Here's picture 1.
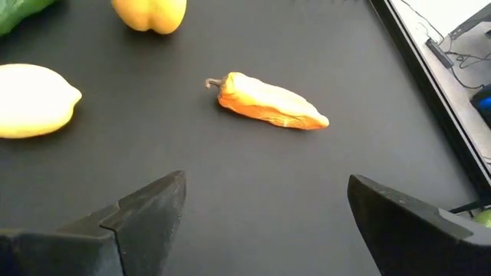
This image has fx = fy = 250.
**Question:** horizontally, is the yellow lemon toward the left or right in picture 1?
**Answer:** Left

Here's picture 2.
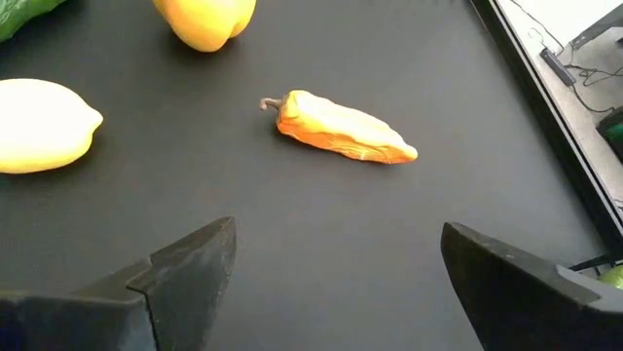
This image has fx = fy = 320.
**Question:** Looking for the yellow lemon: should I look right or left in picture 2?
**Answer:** Left

